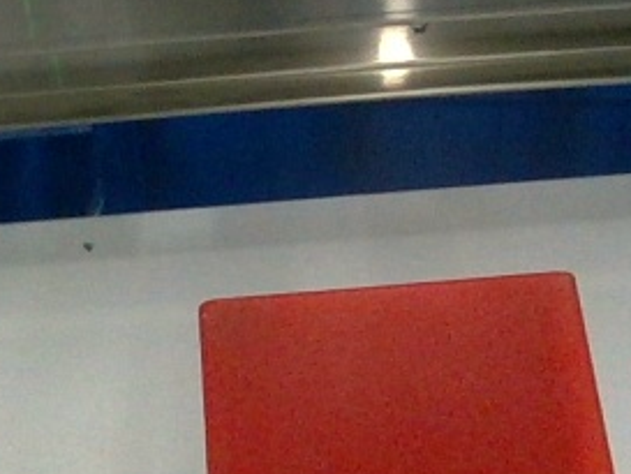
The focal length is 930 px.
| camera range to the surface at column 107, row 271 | 0.46 m |
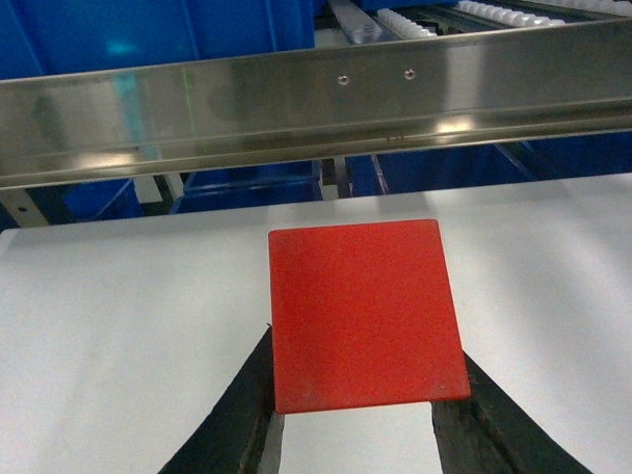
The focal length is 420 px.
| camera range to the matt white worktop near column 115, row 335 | 0.39 m |
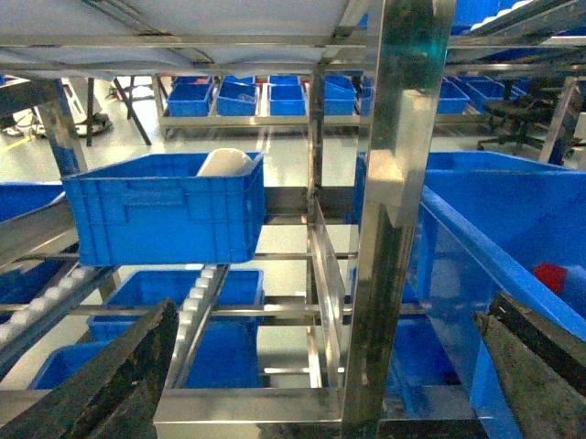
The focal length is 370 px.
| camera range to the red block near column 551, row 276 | 0.57 m |
